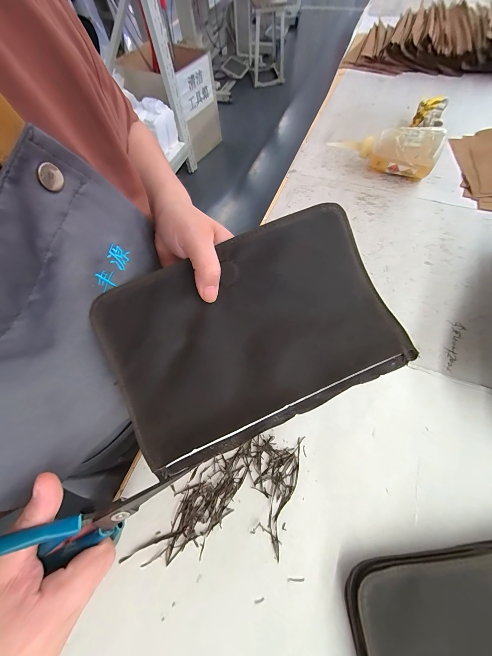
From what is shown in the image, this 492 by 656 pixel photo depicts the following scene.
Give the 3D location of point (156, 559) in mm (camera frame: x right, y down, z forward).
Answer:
(-80, 206, 209)

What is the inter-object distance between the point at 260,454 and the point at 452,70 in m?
0.948

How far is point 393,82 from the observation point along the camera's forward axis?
580 mm

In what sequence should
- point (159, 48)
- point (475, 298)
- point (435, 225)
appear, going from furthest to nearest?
1. point (159, 48)
2. point (435, 225)
3. point (475, 298)

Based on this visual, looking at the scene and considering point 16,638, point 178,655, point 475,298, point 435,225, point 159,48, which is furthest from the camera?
point 159,48

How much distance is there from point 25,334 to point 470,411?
40.5 centimetres

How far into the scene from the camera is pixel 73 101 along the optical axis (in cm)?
15.1

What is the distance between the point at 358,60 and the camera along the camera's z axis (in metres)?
0.601

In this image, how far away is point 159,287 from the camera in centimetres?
19.2

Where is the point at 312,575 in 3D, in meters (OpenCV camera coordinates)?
(0.057, 0.211, 0.201)

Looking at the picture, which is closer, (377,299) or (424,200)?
(377,299)

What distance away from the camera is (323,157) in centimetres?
45.3

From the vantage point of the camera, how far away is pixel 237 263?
0.640ft

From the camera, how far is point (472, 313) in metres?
0.300

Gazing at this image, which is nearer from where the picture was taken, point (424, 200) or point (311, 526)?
point (311, 526)

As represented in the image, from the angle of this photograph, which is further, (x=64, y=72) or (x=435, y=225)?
(x=435, y=225)

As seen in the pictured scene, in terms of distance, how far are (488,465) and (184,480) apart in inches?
11.88

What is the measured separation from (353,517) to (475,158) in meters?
0.590

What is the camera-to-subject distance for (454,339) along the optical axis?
288 mm

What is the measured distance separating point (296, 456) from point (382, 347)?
0.458ft

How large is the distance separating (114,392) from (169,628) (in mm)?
196

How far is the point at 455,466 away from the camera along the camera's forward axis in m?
0.234

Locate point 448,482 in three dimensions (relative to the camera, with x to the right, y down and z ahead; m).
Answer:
(0.196, 0.149, 0.227)
